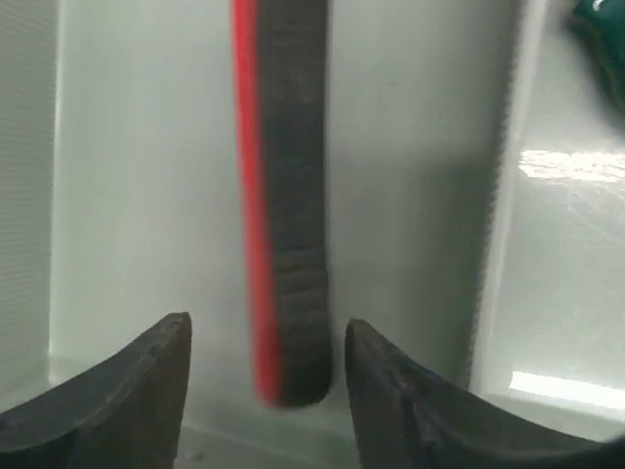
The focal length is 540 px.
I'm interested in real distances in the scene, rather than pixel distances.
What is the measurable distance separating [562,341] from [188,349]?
0.491 ft

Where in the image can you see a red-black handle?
[291, 146]

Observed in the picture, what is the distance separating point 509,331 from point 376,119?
109mm

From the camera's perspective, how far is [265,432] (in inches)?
7.26

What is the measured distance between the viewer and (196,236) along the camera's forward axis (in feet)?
0.62

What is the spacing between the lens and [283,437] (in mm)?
183

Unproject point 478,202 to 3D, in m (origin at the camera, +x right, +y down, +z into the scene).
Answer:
(0.047, -0.009, 0.160)

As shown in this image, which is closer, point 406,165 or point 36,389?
point 406,165

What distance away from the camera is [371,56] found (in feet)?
0.54

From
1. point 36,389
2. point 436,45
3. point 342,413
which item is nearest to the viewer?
point 436,45

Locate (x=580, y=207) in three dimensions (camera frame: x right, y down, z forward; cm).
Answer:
(10.0, -1.0, 21.0)

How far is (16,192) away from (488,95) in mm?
161

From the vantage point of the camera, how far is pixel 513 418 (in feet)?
0.26

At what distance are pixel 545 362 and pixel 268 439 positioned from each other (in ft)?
0.37

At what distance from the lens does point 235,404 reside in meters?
0.19

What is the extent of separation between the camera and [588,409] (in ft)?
0.70

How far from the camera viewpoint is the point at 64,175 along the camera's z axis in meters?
0.20

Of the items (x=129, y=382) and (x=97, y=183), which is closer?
(x=129, y=382)
